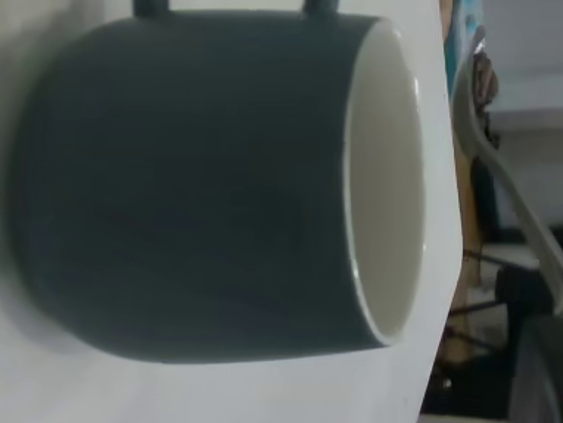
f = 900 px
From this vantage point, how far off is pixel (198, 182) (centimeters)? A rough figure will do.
20 cm

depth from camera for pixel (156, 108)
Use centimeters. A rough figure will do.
20 cm

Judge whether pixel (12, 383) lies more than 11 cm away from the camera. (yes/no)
Yes

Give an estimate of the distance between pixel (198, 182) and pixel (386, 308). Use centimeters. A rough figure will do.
6 cm

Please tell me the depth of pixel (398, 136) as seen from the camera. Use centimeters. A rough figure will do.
26 cm

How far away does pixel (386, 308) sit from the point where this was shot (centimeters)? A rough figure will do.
23 cm

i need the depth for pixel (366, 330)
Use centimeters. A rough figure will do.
21 cm

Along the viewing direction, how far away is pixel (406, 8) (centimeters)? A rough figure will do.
63 cm

